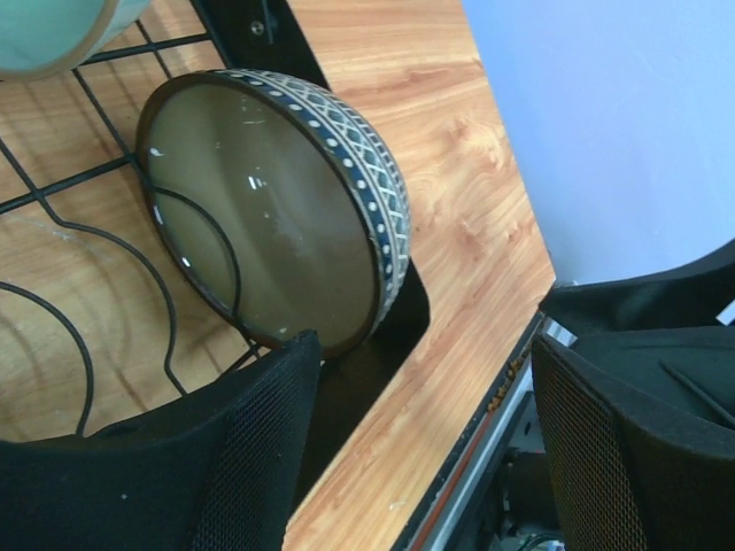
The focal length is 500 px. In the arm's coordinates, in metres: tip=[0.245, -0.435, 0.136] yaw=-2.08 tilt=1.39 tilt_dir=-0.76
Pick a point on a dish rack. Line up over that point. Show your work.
Dish rack: pixel (63, 297)
Going straight down, the gripper lands at: (200, 381)
Offset right in the picture ≈ -0.060 m
Offset up in the picture ≈ 0.021 m
Picture right, in the arm's axes = (cos(yaw), sin(yaw)) = (cos(-2.08), sin(-2.08)) = (-0.487, -0.873)
Picture up, in the arm's axes = (-sin(yaw), cos(yaw)) = (0.873, -0.487)
Move = offset right × picture right + offset up × picture up = -0.060 × (-0.487, -0.873) + 0.021 × (0.873, -0.487) = (0.048, 0.042) m
Target = tip + move = (0.245, -0.435) + (0.048, 0.042) = (0.293, -0.393) m
Length of the move = √(0.048² + 0.042²) = 0.064 m
Lined up before moving (within 0.02 m)? 0.064 ≥ 0.02, so no
